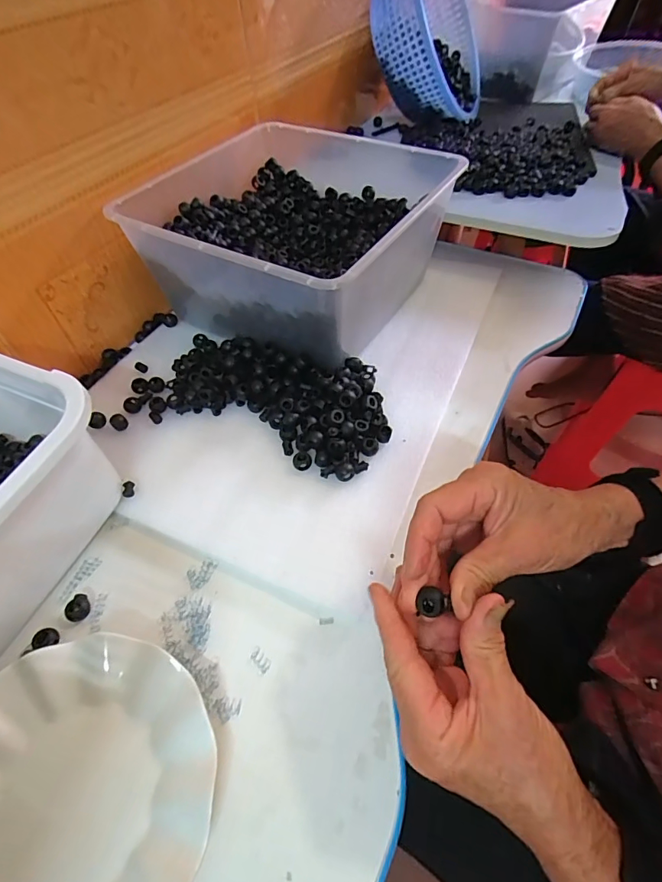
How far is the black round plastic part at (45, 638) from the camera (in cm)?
33.1
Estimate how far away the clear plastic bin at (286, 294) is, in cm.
53.1
